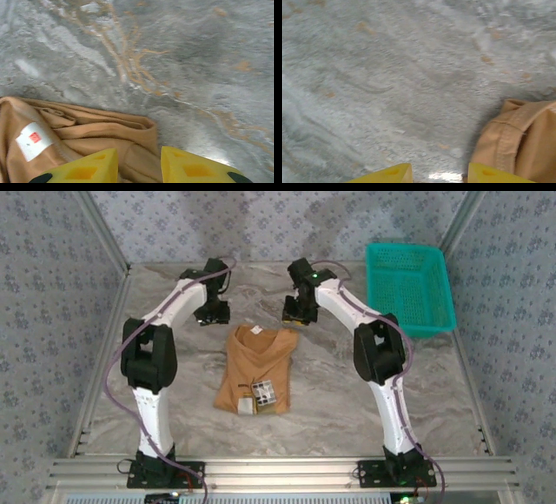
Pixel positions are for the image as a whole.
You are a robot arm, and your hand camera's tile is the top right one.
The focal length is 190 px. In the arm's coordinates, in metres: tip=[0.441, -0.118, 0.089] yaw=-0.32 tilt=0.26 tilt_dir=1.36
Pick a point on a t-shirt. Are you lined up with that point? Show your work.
T-shirt: at (540, 141)
Going straight down, the gripper lands at: (441, 129)
Gap right in the picture ≈ 0.074 m
Gap up in the picture ≈ -0.003 m
Picture right, in the arm's axes = (cos(yaw), sin(yaw)) = (cos(-0.32), sin(-0.32)) = (0.949, -0.315)
Picture up, in the arm's axes = (-sin(yaw), cos(yaw)) = (0.315, 0.949)
Move = gap right × picture right + gap up × picture up = 0.074 × (0.949, -0.315) + (-0.003) × (0.315, 0.949) = (0.069, -0.026) m
Target = tip + move = (0.441, -0.118) + (0.069, -0.026) = (0.510, -0.144) m
Length of the move = √(0.069² + (-0.026)²) = 0.074 m
Lined up (within 0.02 m)? 0.074 ≥ 0.02, so no
